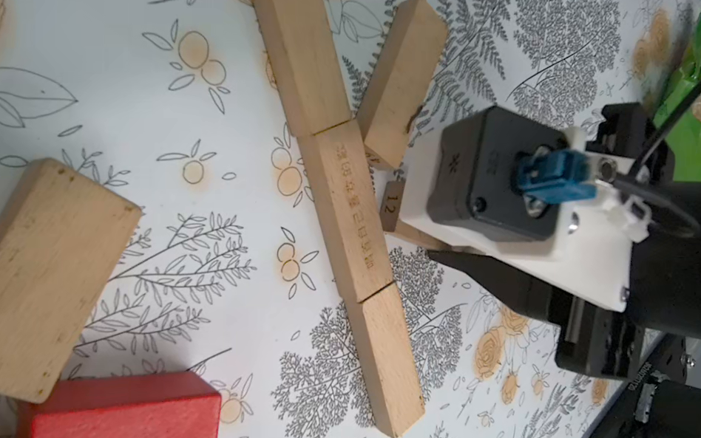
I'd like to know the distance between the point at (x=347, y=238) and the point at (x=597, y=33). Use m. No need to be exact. 0.28 metres
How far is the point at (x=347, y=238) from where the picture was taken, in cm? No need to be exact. 22 centimetres
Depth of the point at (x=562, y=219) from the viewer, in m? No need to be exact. 0.15 metres
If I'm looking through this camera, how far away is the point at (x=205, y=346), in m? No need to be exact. 0.20 metres
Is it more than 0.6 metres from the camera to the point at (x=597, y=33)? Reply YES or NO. NO
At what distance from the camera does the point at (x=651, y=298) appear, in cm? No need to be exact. 19 centimetres
